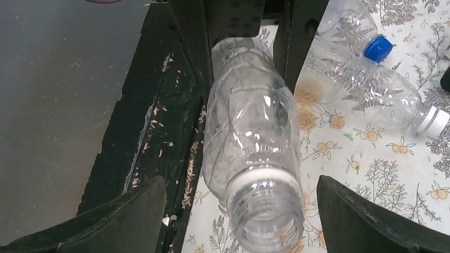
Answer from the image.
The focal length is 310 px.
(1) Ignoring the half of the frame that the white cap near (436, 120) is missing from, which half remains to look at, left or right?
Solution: right
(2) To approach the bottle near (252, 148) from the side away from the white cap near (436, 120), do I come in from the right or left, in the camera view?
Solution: left
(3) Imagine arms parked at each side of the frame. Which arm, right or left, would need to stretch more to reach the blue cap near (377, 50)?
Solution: left
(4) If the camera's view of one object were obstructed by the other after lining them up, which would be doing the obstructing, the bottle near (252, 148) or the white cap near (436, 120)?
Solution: the bottle
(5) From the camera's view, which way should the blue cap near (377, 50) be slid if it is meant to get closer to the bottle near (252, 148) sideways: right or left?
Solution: left
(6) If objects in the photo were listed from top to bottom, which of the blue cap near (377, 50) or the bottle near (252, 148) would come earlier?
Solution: the blue cap
